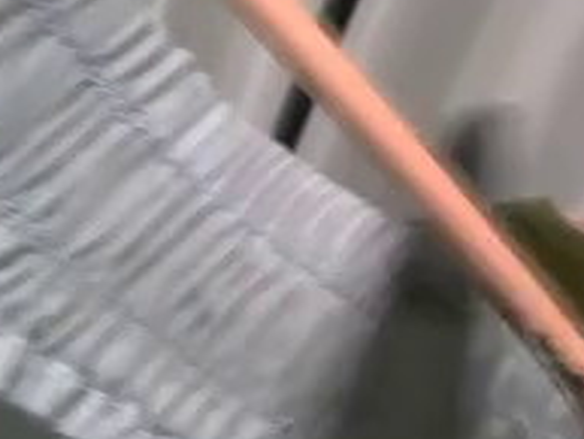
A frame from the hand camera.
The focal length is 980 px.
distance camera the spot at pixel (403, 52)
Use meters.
1.42 metres
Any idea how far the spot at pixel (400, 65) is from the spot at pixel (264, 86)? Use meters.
0.25 metres
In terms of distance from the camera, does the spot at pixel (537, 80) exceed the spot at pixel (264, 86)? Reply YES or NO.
NO
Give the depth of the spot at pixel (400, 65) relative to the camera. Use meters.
1.42 metres
